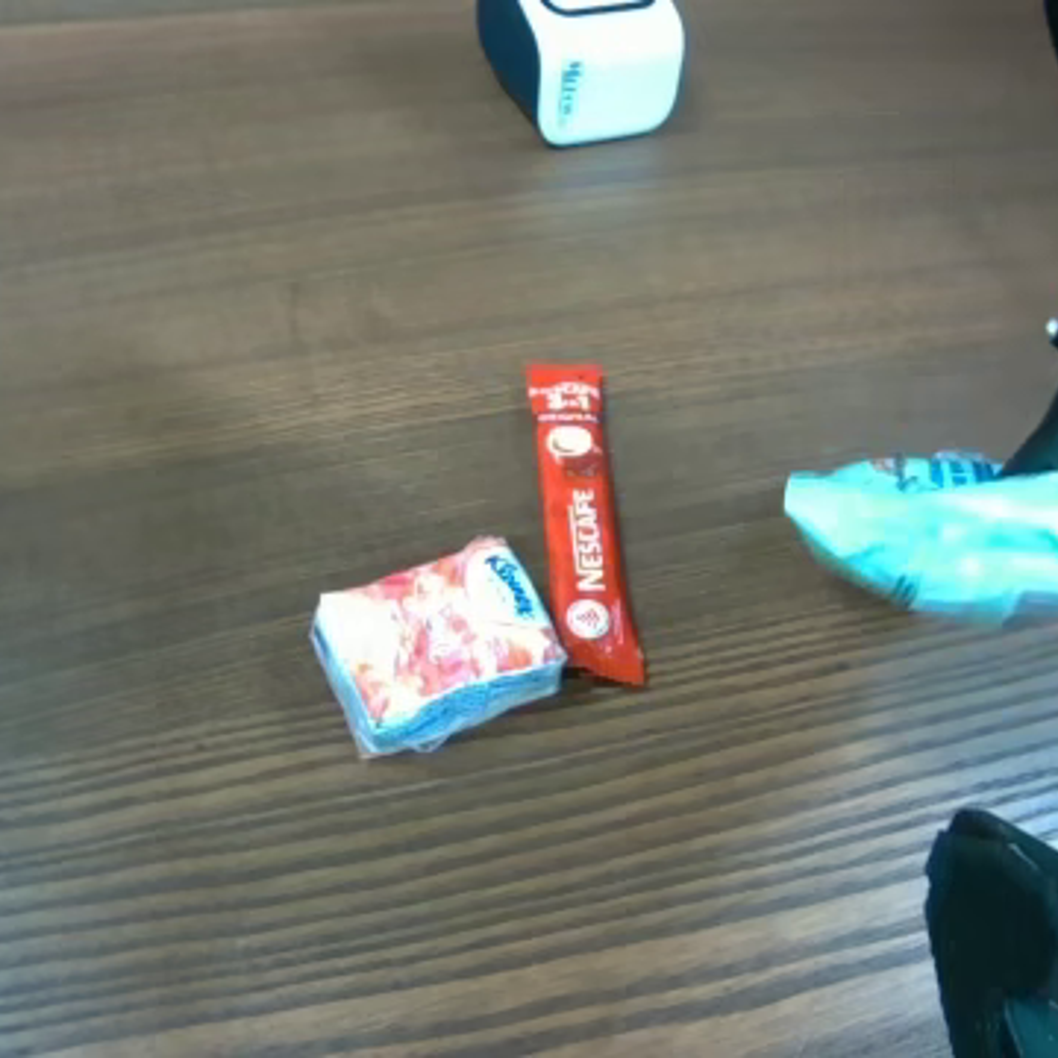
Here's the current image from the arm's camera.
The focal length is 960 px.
I'm about to grab the package at [433, 642]. How wide is it? Tell me briefly.
The package at [433, 642]: about 72 millimeters.
closest to cam between the red-and-white packet and the package at [433, 642]? Tell me briefly.
Should be the package.
